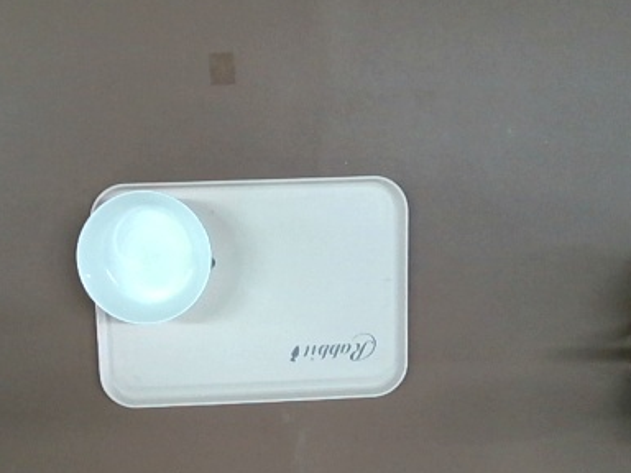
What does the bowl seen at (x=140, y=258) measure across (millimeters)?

120 millimeters

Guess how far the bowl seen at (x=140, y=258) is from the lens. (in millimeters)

603 millimeters

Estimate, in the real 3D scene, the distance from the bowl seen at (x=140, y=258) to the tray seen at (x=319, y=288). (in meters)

0.177 meters

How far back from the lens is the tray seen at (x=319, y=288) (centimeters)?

63.0 centimeters

